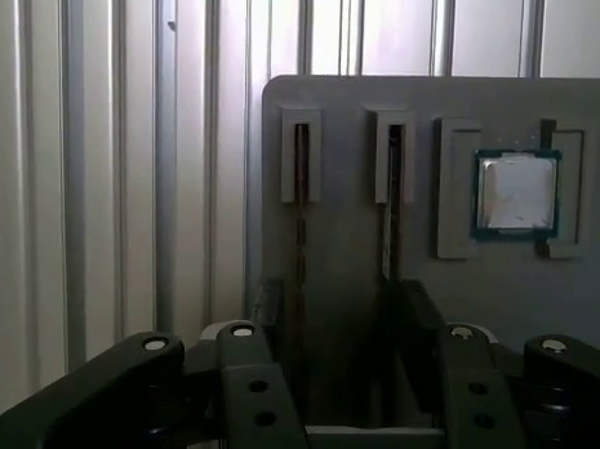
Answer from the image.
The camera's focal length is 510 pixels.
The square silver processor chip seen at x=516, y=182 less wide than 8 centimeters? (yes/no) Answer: Yes.
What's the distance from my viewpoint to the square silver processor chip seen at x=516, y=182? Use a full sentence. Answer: From the viewpoint of this photo, the square silver processor chip seen at x=516, y=182 is 8.1 inches away.
